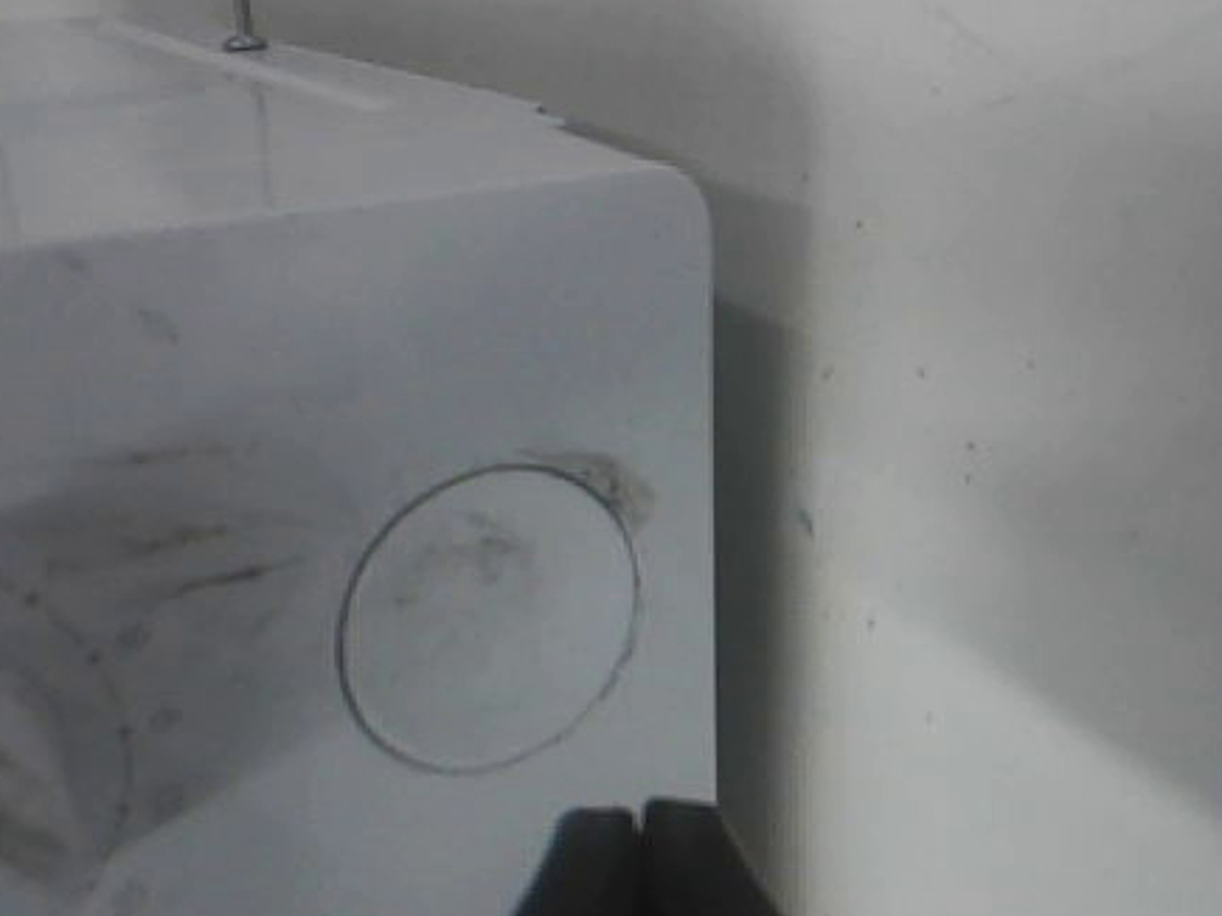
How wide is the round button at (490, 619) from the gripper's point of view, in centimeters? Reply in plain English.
Edge to edge, the round button at (490, 619) spans 3.6 centimeters.

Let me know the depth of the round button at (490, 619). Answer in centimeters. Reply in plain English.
The camera sees the round button at (490, 619) at a depth of 15.3 centimeters.

